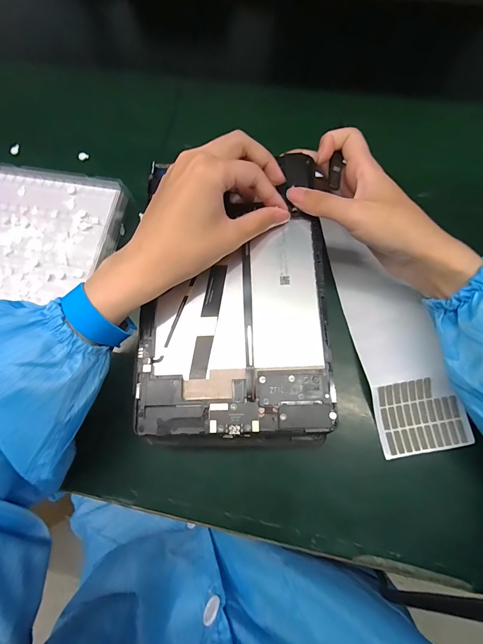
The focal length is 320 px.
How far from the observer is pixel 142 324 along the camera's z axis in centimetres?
25.9

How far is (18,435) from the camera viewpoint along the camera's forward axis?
0.695 feet

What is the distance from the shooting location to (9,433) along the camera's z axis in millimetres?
210

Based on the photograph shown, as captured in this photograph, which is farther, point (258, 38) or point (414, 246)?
point (258, 38)

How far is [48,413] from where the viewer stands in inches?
8.28

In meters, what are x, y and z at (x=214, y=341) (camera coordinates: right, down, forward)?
(-0.022, 0.016, 0.255)

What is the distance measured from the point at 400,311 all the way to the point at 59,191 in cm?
38.6

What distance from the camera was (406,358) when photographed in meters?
0.299

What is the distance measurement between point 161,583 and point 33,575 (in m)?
0.125

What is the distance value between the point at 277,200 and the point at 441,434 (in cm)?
25.3

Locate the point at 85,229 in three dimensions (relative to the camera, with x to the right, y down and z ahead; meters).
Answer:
(-0.166, -0.098, 0.342)

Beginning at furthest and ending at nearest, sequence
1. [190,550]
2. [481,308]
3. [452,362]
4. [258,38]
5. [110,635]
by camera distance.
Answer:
[258,38]
[190,550]
[110,635]
[452,362]
[481,308]

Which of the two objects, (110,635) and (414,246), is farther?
(110,635)

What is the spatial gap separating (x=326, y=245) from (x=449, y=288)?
0.131 meters

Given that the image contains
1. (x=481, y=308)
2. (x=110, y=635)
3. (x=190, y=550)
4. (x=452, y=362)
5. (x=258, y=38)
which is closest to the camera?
(x=481, y=308)

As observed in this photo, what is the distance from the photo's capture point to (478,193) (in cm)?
42.0

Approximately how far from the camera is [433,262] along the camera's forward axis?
0.785ft

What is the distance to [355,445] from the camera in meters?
0.296

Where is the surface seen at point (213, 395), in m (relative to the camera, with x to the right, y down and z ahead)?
(-0.021, 0.055, 0.242)

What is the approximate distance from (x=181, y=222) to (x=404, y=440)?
0.878ft

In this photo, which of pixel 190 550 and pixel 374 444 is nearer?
pixel 374 444

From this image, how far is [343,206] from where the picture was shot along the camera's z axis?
0.247 meters

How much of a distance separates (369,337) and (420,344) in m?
0.046
